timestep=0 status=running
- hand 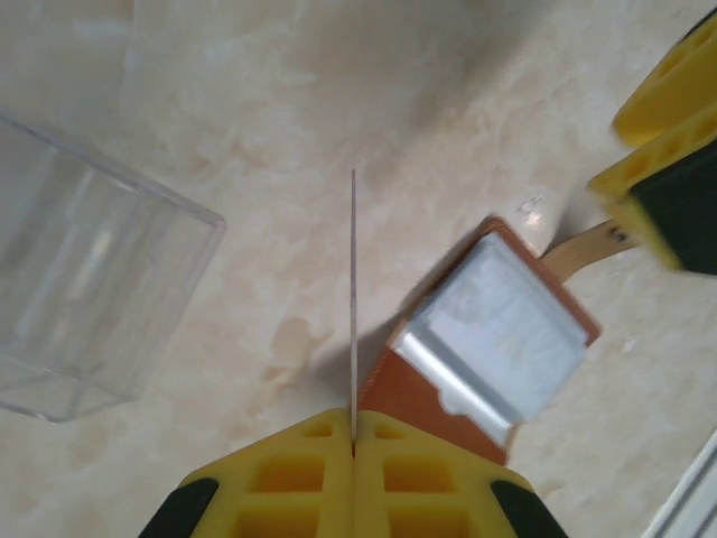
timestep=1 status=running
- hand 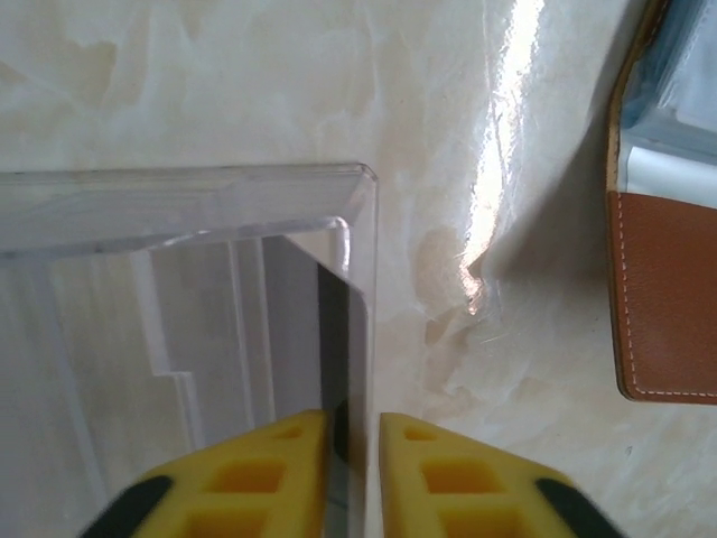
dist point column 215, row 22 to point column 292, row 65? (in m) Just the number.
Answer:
0.019
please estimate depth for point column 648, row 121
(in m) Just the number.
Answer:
0.121
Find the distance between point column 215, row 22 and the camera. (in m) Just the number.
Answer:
0.100
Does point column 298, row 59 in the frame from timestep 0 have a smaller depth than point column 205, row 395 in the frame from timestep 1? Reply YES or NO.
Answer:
NO
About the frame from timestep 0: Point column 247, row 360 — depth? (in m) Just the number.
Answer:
0.237
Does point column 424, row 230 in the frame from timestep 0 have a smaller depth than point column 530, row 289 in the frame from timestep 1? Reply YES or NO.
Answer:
NO
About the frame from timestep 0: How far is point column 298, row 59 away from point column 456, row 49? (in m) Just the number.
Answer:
0.088
